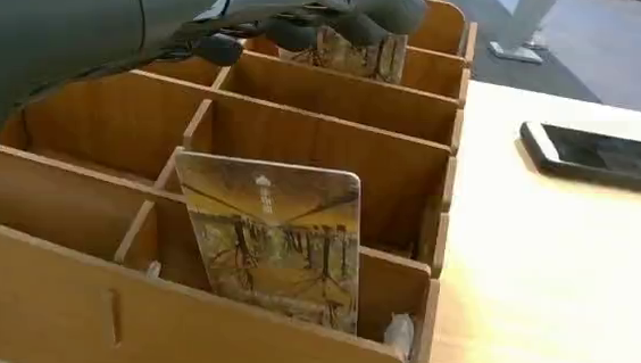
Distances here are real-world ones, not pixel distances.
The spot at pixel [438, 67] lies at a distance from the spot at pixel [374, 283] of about 10.0 cm.
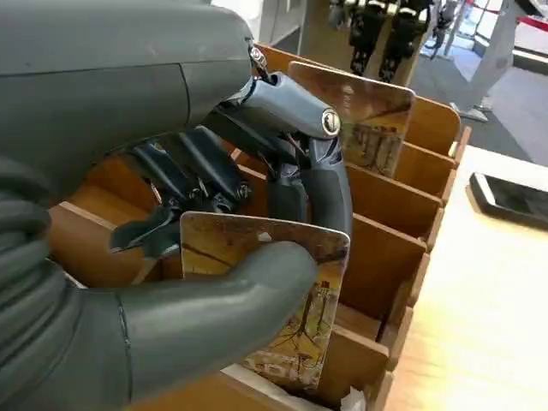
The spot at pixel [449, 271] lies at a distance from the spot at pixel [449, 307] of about 4.2 cm.
